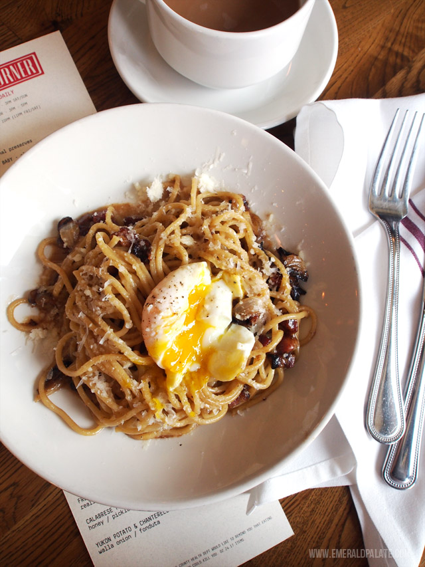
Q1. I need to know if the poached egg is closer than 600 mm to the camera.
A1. yep

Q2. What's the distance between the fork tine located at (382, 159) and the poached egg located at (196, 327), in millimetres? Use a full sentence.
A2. The distance from the fork tine located at (382, 159) to the poached egg located at (196, 327) is 173 mm.

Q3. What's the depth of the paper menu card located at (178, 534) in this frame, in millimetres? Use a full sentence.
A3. From the lens, the paper menu card located at (178, 534) is about 330 mm away.

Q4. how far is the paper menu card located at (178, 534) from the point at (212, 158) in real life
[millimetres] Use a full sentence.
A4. The paper menu card located at (178, 534) lies at a distance from the point at (212, 158) of about 224 mm.

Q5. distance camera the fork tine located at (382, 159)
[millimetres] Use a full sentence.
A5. The fork tine located at (382, 159) is at a depth of 363 mm.

